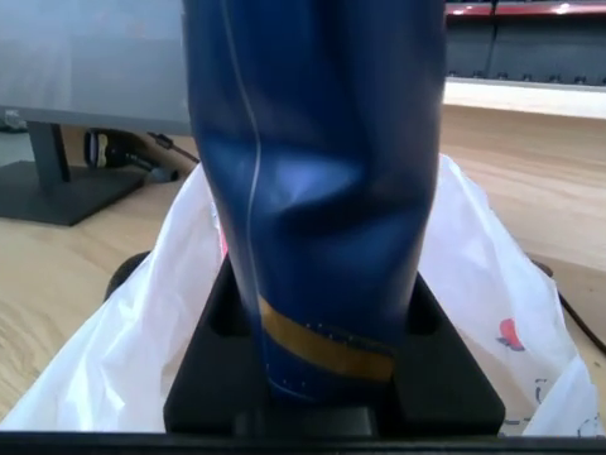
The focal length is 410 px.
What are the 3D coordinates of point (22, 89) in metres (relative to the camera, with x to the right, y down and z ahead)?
(-0.386, -0.190, 0.543)

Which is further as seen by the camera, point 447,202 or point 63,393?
point 447,202

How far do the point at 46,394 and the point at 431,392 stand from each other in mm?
188

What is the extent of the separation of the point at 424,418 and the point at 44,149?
2.152ft

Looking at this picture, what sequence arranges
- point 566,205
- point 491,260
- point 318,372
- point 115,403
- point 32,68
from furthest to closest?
point 32,68 → point 566,205 → point 491,260 → point 115,403 → point 318,372

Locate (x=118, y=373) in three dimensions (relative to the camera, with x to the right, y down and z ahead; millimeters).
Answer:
(-91, 72, 198)

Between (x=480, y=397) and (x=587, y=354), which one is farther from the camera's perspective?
(x=587, y=354)

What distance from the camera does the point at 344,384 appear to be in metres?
0.07

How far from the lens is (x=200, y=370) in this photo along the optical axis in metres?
0.07

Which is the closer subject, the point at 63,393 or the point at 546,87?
the point at 63,393

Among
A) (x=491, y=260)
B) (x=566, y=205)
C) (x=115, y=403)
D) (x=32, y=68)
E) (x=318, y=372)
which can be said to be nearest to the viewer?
(x=318, y=372)

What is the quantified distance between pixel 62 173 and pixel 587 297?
0.67 m

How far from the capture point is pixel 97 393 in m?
0.18

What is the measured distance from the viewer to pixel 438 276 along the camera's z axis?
1.029 feet

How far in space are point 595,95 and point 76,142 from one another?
0.72m

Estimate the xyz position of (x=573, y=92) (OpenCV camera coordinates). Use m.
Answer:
(0.204, -0.101, 0.321)

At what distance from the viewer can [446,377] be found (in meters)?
0.07

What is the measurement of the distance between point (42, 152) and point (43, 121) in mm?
57

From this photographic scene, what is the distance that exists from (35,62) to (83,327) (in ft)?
1.59

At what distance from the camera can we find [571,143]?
423 millimetres

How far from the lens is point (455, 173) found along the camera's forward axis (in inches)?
11.35

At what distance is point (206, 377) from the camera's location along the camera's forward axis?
0.07 meters

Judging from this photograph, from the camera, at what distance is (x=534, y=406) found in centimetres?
24.0
